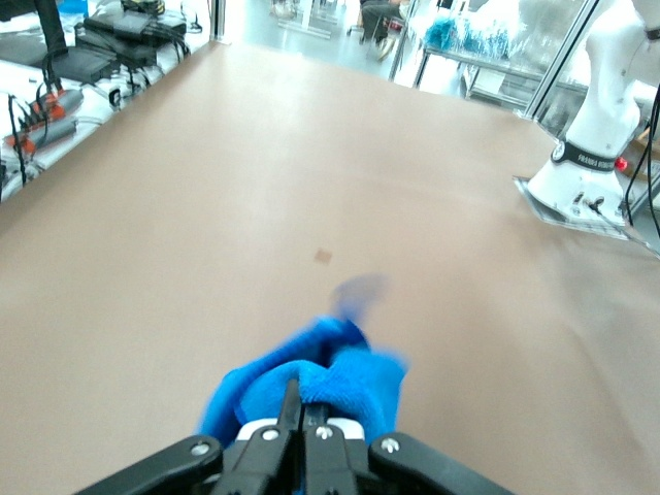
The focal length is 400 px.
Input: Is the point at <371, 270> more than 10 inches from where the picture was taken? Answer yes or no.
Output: Yes.
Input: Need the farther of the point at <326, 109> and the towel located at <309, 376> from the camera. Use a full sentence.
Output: Of the point at <326, 109> and the towel located at <309, 376>, the one farther from the camera is the point at <326, 109>.
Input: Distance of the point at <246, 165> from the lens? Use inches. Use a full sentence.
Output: Judging by eye, the point at <246, 165> is 30.8 inches from the camera.
